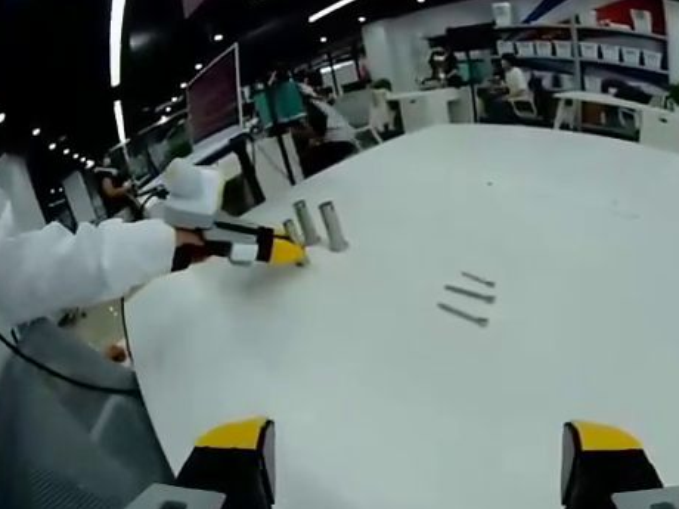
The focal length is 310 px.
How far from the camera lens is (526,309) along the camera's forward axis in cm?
23.7

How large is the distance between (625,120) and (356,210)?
418.8cm

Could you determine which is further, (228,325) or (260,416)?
(228,325)

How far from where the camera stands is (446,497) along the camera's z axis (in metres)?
0.133

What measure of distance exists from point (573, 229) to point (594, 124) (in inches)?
177.96

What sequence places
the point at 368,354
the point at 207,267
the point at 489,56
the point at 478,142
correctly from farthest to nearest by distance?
the point at 489,56 → the point at 478,142 → the point at 207,267 → the point at 368,354

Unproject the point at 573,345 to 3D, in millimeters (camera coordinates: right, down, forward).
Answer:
(179, 69, 186)

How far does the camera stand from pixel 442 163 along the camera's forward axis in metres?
0.654

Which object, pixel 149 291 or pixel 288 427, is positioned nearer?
pixel 288 427

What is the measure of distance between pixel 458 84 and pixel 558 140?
3.425m

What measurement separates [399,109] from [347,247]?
11.024 ft

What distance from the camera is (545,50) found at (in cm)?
326.0

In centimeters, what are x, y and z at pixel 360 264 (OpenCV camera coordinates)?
(2.6, 1.2, 37.7)

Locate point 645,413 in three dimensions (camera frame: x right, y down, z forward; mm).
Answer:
(199, 104, 112)

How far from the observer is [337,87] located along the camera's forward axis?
511.9 cm

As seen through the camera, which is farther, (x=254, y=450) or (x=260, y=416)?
(x=260, y=416)

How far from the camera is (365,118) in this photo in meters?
2.693

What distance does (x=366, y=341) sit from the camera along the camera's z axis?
266 mm

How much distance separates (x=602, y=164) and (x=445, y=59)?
408.8cm

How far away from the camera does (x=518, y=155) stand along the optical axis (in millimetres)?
606

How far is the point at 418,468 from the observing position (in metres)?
0.156

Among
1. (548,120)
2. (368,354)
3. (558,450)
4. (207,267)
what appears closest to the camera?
(558,450)

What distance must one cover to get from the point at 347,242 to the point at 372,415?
269 millimetres
